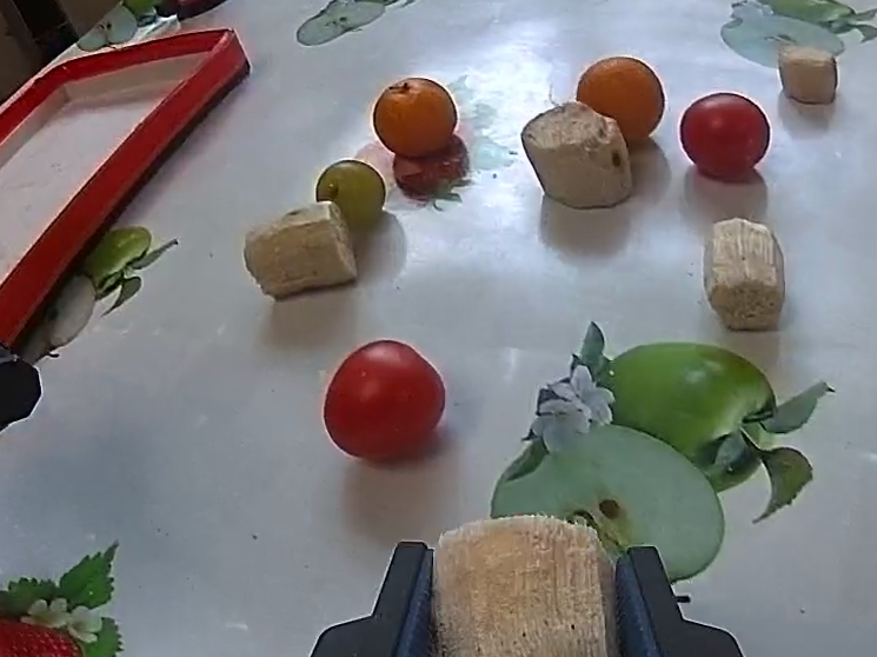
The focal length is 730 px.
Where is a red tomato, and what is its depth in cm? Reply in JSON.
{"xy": [381, 393], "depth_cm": 19.1}
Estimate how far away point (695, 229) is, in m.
0.24
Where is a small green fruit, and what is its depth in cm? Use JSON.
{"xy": [356, 186], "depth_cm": 25.6}
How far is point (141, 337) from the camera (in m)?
0.26
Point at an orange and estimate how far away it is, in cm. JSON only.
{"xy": [623, 91], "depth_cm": 25.6}
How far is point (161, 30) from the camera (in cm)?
50.0
